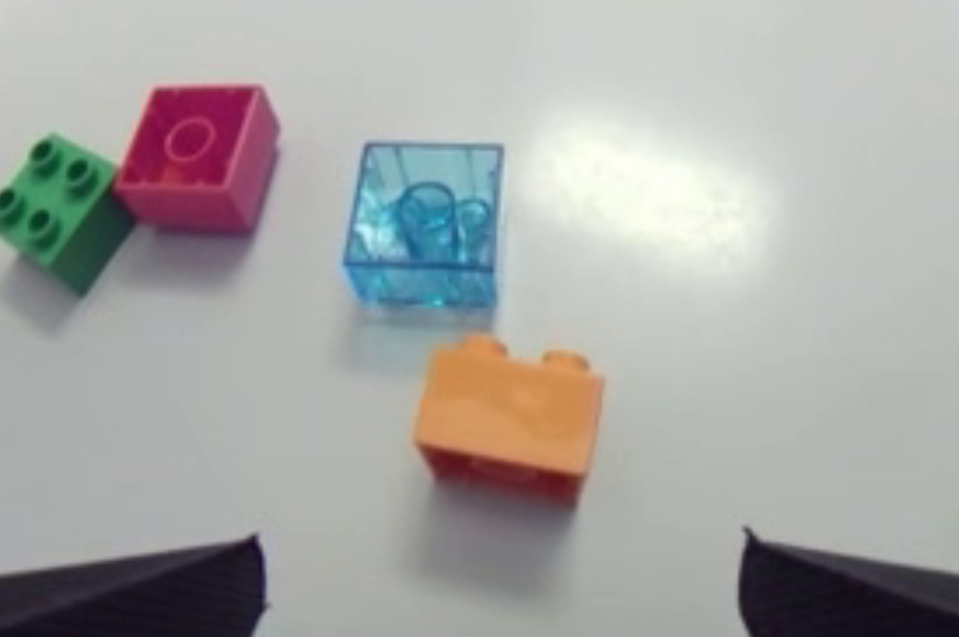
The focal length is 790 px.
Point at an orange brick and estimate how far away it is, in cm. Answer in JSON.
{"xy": [505, 414], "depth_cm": 14.0}
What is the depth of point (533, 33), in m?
0.211
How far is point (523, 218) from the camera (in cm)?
19.0
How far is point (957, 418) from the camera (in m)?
0.167
